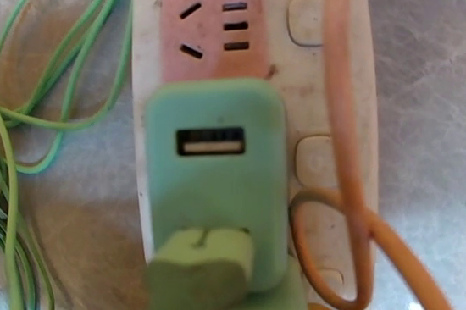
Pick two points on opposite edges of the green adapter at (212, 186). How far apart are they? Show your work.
Real span: about 2.6 cm
Opposite edges: (148, 189), (286, 183)
Apparent span = sqrt((286 - 148)^2 + (189 - 183)^2) = 138 px
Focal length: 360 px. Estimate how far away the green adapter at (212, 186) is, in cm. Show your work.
Distance = focal length * real span / apparent span = 360 * 2.6 / 138 = 6.8 cm
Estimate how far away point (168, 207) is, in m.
0.065
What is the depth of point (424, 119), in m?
0.128
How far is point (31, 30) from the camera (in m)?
0.150
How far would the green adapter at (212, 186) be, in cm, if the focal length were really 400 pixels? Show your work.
Distance = focal length * real span / apparent span = 400 * 2.6 / 138 = 7.5 cm
